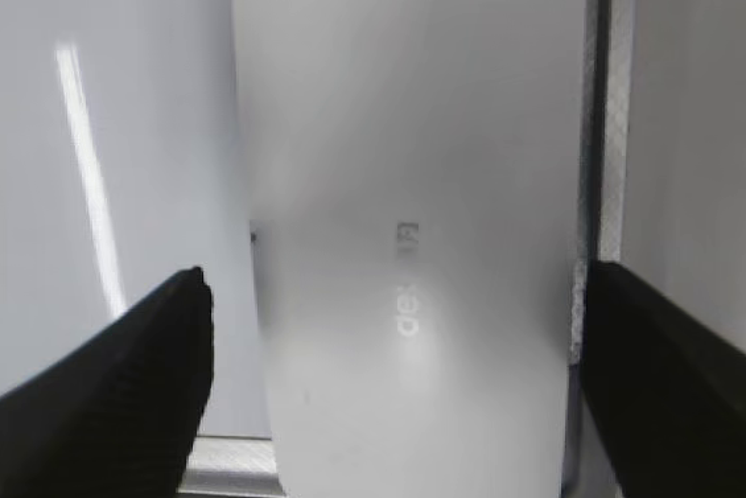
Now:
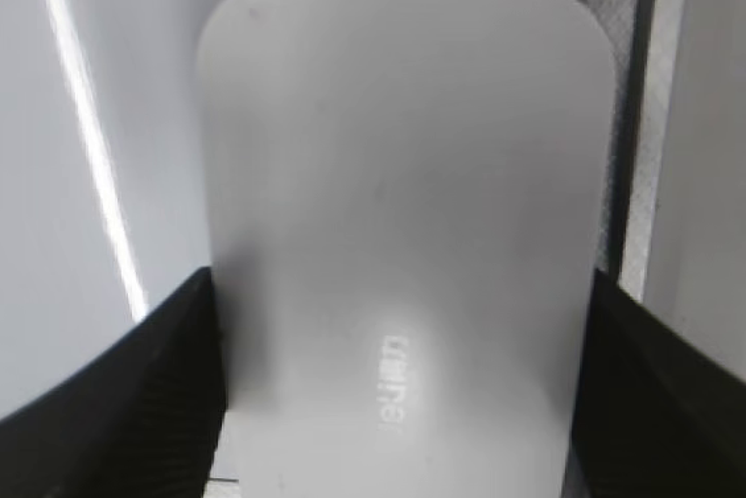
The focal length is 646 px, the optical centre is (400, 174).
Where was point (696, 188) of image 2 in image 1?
[658, 131]
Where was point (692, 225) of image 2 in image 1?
[657, 167]
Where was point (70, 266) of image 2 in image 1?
[90, 221]
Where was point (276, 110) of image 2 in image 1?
[285, 25]
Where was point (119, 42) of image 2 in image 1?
[148, 5]
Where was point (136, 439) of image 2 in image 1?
on the gripper
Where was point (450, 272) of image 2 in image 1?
[436, 171]
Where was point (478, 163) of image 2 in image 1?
[458, 68]
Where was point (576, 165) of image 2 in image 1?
[541, 69]
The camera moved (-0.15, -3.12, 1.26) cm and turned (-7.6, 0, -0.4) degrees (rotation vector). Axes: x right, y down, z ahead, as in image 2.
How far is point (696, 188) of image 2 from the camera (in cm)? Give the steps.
Match in image 1: (658, 131)
Lens distortion: small
Without the rotation = (658, 131) rotated by (7.6, 0, 0.4) degrees = (663, 46)
Shift in y = 46 - 188 = -142 px
Pixels from centre = 46 - 174 = -128 px
Depth = (focal length * move down - pixels from centre * move ahead) / shift = (646 * (-3.12) - (-128) * 1.26) / (-142) = (-2015.52 - (-161.28)) / (-142) = -1854.24 / (-142) = 13.1 cm
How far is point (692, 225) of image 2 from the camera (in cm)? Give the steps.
Match in image 1: (657, 167)
Lens distortion: small
Without the rotation = (657, 167) rotated by (7.6, 0, 0.4) degrees = (660, 82)
Shift in y = 82 - 225 = -143 px
Pixels from centre = 82 - 174 = -92 px
Depth = (focal length * move down - pixels from centre * move ahead) / shift = (646 * (-3.12) - (-92) * 1.26) / (-143) = (-2015.52 - (-115.92)) / (-143) = -1899.6 / (-143) = 13.3 cm
